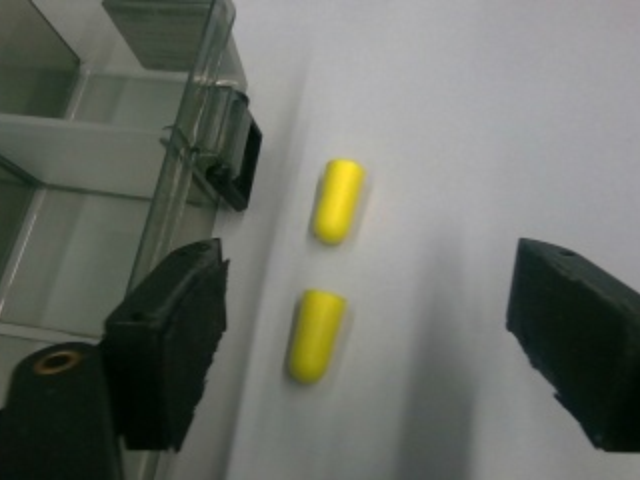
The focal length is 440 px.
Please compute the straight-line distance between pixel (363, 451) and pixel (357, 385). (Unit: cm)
1.7 centimetres.
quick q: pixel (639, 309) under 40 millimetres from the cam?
No.
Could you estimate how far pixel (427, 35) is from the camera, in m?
0.160 metres.
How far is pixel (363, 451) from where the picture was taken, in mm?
119 millimetres.
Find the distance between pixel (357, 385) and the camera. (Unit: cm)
12.4 centimetres.
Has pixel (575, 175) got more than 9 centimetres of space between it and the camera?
Yes.
